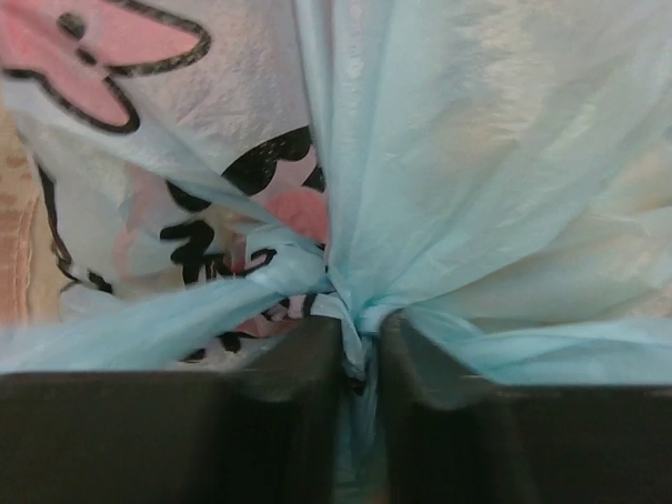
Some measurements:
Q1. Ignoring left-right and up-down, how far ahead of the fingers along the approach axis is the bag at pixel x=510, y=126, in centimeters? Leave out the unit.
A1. 1.2

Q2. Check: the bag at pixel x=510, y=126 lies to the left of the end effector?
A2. no

